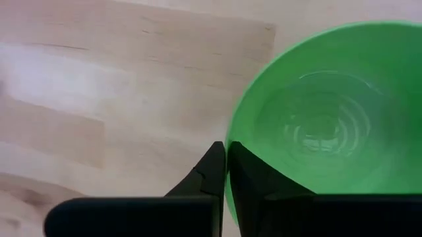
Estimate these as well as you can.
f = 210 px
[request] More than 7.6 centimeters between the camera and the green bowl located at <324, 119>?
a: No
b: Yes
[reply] b
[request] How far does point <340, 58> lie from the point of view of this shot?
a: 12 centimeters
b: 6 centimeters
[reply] a
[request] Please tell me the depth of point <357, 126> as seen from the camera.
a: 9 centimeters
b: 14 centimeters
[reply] b
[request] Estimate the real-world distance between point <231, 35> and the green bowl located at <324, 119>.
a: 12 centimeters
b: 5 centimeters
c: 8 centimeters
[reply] c
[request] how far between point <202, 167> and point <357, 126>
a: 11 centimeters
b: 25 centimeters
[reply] a
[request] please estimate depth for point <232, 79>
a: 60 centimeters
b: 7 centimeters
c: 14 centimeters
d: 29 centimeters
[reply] c
